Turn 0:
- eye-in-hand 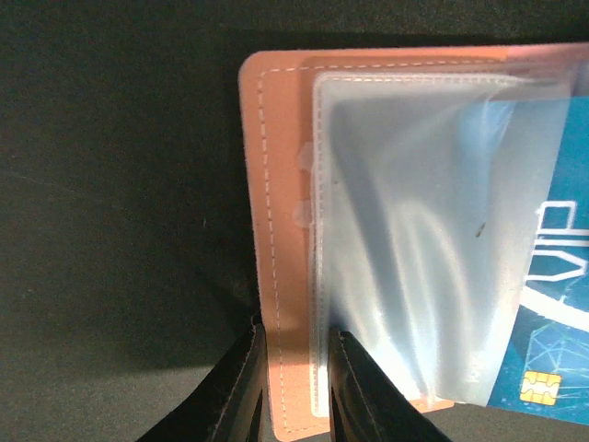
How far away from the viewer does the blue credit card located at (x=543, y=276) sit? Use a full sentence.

The estimated depth of the blue credit card located at (x=543, y=276) from the camera is 0.093 m.

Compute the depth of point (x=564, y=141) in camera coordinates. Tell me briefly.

The photo places point (x=564, y=141) at a depth of 0.081 m.

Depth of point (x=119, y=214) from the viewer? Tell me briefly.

Point (x=119, y=214) appears at a camera distance of 0.079 m.

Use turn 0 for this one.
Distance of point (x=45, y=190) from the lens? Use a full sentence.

From where the picture was taken, point (x=45, y=190) is about 0.075 m away.

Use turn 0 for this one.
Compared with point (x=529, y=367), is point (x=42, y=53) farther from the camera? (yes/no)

No

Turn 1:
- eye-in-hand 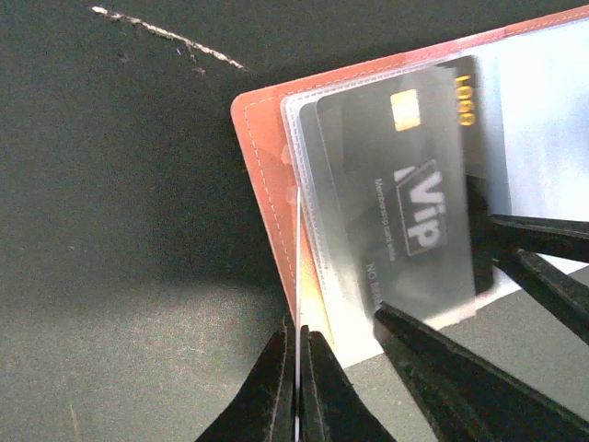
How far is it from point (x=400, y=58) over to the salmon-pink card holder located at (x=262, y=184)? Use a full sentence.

A straight line from point (x=400, y=58) to the salmon-pink card holder located at (x=262, y=184) would be 0.062 m long.

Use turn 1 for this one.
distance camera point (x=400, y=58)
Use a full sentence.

From the look of it, point (x=400, y=58) is 0.118 m from the camera.

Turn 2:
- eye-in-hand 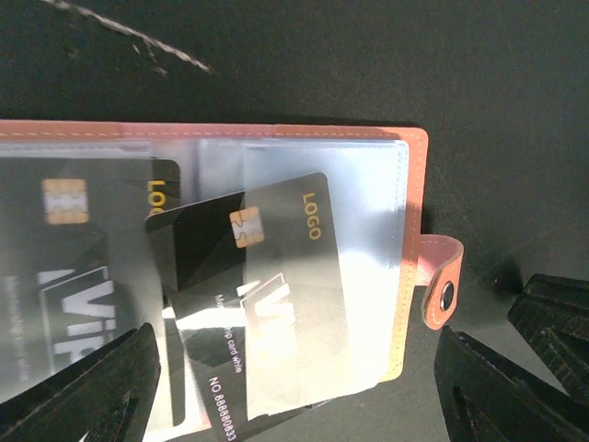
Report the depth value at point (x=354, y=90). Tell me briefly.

Along the camera's viewing axis, point (x=354, y=90) is 0.118 m out.

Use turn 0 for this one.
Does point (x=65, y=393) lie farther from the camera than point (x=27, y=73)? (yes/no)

Yes

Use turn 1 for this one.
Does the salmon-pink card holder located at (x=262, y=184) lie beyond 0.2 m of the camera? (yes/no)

No

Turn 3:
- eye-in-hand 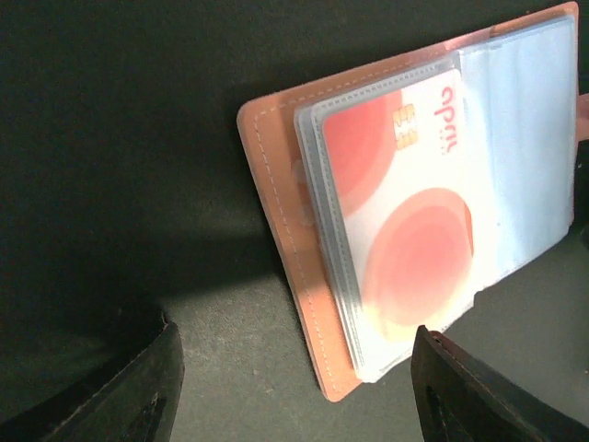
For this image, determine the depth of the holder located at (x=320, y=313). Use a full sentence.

Along the camera's viewing axis, the holder located at (x=320, y=313) is 0.112 m out.

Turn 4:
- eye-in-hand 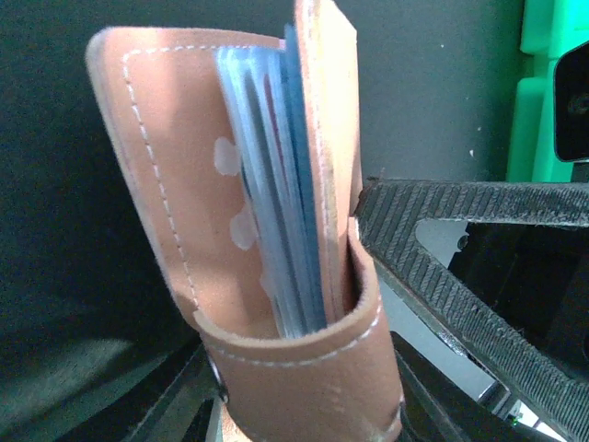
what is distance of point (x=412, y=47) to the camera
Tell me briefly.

Along the camera's viewing axis, point (x=412, y=47) is 0.158 m out.

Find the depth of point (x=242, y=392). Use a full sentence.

Seen from the camera, point (x=242, y=392) lies at a depth of 0.062 m.

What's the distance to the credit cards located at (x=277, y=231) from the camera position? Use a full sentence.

From where the picture was taken, the credit cards located at (x=277, y=231) are about 0.066 m away.

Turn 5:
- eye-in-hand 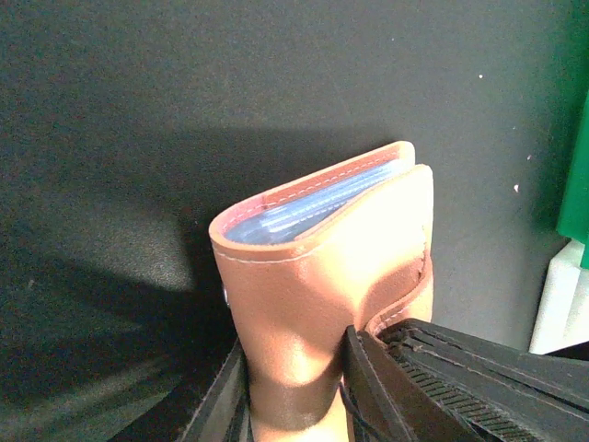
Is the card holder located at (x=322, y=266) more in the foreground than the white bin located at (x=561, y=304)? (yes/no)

Yes

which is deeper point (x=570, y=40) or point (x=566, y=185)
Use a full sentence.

Of point (x=570, y=40) and point (x=566, y=185), the one sitting further away is point (x=566, y=185).

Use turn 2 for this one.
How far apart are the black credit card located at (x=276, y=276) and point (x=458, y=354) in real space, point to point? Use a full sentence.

The distance separating the black credit card located at (x=276, y=276) and point (x=458, y=354) is roughly 0.056 m.

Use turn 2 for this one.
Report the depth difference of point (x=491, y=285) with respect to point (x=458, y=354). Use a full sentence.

The depth offset of point (x=491, y=285) relative to point (x=458, y=354) is 0.088 m.

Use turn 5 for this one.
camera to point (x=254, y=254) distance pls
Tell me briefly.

From the lens, point (x=254, y=254) is about 0.070 m away.

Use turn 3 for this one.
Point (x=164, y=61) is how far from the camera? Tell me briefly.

Measured from the camera, point (x=164, y=61) is 0.080 m away.

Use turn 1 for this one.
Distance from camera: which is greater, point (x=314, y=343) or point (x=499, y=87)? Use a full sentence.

Between point (x=314, y=343) and point (x=499, y=87), the object deeper in the scene is point (x=499, y=87).

